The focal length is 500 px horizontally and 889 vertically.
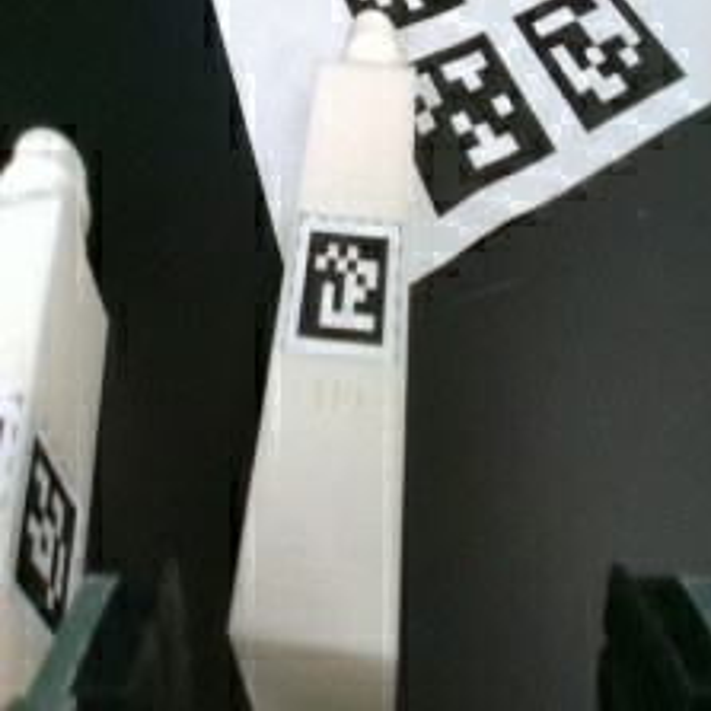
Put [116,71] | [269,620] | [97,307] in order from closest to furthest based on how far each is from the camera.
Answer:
[269,620], [97,307], [116,71]

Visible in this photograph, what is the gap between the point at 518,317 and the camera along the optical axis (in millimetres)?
153

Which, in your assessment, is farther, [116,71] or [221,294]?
[116,71]

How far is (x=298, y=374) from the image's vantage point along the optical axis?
110 millimetres

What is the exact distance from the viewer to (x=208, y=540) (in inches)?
5.14

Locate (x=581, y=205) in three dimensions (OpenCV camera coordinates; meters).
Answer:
(0.076, -0.029, 0.170)

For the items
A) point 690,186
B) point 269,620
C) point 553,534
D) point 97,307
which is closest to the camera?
point 269,620

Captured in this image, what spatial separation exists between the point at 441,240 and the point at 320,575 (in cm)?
9.1

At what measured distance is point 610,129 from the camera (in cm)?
18.3

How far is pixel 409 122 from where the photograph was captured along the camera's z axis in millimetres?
140

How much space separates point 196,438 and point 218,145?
0.074 metres

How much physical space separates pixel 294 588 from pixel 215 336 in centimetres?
7.5

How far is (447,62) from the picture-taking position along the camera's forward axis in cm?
20.0

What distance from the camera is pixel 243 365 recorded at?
15.1cm

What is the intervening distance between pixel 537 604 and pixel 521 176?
0.088 meters

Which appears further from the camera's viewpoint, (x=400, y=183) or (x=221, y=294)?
(x=221, y=294)

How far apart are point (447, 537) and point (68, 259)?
0.352 ft

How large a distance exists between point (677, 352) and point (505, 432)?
0.179 feet

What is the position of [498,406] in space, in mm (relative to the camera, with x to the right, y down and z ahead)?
(41, 8, 142)

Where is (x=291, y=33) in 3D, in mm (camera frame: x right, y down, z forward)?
(-27, -76, 212)

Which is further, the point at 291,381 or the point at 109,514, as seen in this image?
the point at 109,514

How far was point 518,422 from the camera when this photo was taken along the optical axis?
0.458ft

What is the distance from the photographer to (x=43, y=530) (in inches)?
4.42
